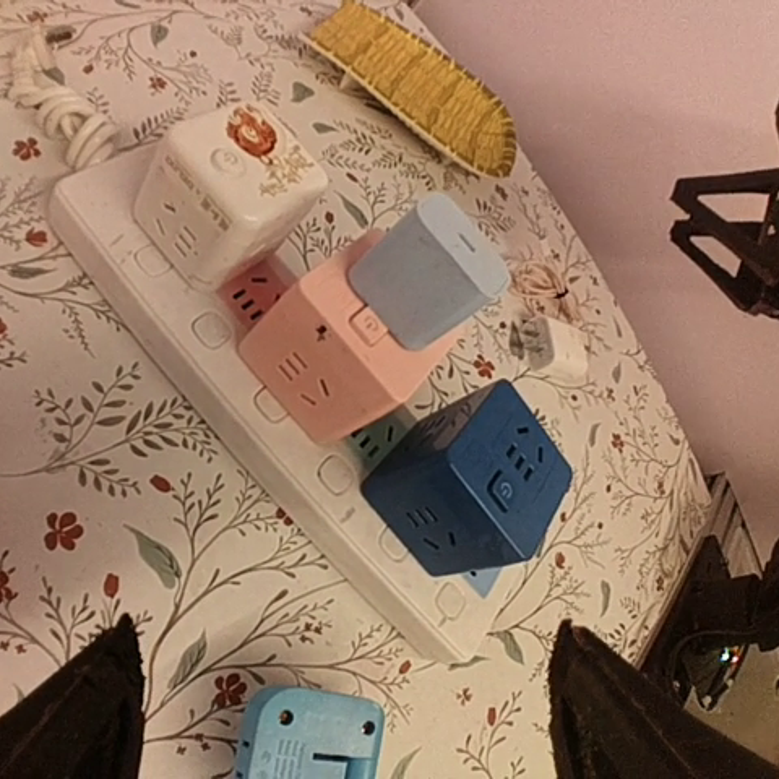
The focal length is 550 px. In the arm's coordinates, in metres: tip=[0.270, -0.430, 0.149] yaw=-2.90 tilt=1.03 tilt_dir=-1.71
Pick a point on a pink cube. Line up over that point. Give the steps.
Pink cube: pixel (320, 349)
Where the gripper would land: (162, 643)
Error right in the image ≈ 0.028 m
Error up in the image ≈ 0.108 m
Image right, in the arm's axes = (cos(yaw), sin(yaw)) = (cos(-2.90), sin(-2.90)) = (-0.971, -0.239)
Image up, in the arm's axes = (-sin(yaw), cos(yaw)) = (0.239, -0.971)
Move = error right × image right + error up × image up = 0.028 × (-0.971, -0.239) + 0.108 × (0.239, -0.971) = (-0.001, -0.112) m
New position = tip + move = (0.270, -0.430) + (-0.001, -0.112) = (0.269, -0.542) m
Length of the move = √((-0.001)² + (-0.112)²) = 0.112 m
Lined up before moving (within 0.02 m)? 0.112 ≥ 0.02, so no
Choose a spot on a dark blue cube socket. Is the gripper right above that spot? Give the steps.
Dark blue cube socket: pixel (471, 487)
Where the gripper would land: (162, 643)
Error right in the image ≈ 0.086 m
Error up in the image ≈ 0.060 m
Image right, in the arm's axes = (cos(yaw), sin(yaw)) = (cos(-2.90), sin(-2.90)) = (-0.971, -0.239)
Image up, in the arm's axes = (-sin(yaw), cos(yaw)) = (0.239, -0.971)
Move = error right × image right + error up × image up = 0.086 × (-0.971, -0.239) + 0.060 × (0.239, -0.971) = (-0.069, -0.079) m
New position = tip + move = (0.270, -0.430) + (-0.069, -0.079) = (0.201, -0.509) m
Length of the move = √((-0.069)² + (-0.079)²) = 0.105 m
Lined up (within 0.02 m)? 0.105 ≥ 0.02, so no
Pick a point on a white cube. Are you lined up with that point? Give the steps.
White cube: pixel (229, 185)
Where the gripper would land: (162, 643)
Error right in the image ≈ -0.020 m (as if seen from straight overhead; perspective puts the point's pixel right of the landing spot)
Error up in the image ≈ 0.156 m
Image right, in the arm's axes = (cos(yaw), sin(yaw)) = (cos(-2.90), sin(-2.90)) = (-0.971, -0.239)
Image up, in the arm's axes = (-sin(yaw), cos(yaw)) = (0.239, -0.971)
Move = error right × image right + error up × image up = -0.020 × (-0.971, -0.239) + 0.156 × (0.239, -0.971) = (0.057, -0.147) m
New position = tip + move = (0.270, -0.430) + (0.057, -0.147) = (0.327, -0.577) m
Length of the move = √(0.057² + (-0.147)²) = 0.158 m
Lined up (within 0.02 m)? 0.158 ≥ 0.02, so no
